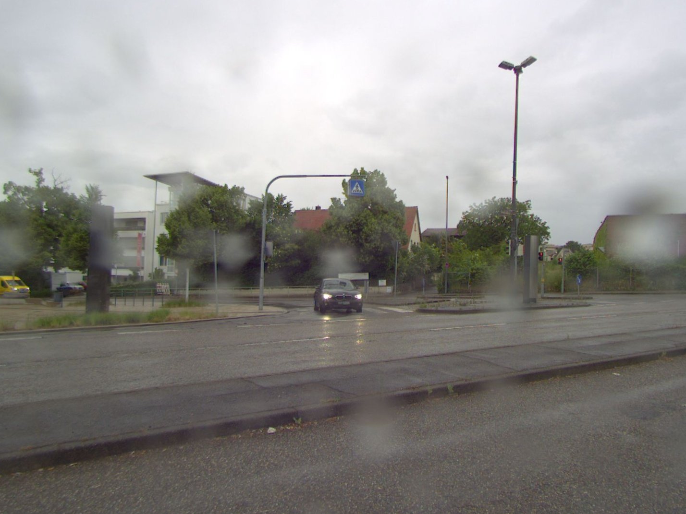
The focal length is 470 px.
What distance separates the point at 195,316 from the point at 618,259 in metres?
37.7

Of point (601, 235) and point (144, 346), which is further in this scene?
point (601, 235)

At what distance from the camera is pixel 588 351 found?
7744mm

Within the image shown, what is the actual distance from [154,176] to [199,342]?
65532mm

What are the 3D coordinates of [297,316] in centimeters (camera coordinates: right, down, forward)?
(-146, 181, 1483)

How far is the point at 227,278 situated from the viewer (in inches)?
1947

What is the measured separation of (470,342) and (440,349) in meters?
2.06

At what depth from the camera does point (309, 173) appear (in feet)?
77.3

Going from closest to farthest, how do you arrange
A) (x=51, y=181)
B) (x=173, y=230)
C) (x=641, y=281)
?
(x=173, y=230), (x=641, y=281), (x=51, y=181)

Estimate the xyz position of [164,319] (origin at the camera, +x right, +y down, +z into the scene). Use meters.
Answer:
(-5.20, 1.75, 13.52)

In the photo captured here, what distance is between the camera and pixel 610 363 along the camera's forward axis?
7486mm

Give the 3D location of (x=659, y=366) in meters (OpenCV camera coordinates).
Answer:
(4.82, 1.61, 7.42)

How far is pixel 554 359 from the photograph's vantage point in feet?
23.3

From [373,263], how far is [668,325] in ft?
112

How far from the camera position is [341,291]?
755 inches

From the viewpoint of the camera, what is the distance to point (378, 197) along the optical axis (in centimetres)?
4363

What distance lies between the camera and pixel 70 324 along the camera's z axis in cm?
1202

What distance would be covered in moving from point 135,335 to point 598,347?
29.5 feet

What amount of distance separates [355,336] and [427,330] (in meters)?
2.22

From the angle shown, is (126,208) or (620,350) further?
(126,208)

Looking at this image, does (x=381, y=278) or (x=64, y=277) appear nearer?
(x=381, y=278)

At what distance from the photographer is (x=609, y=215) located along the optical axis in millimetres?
74339

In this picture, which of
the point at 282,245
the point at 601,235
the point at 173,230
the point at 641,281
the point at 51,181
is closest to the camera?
the point at 173,230
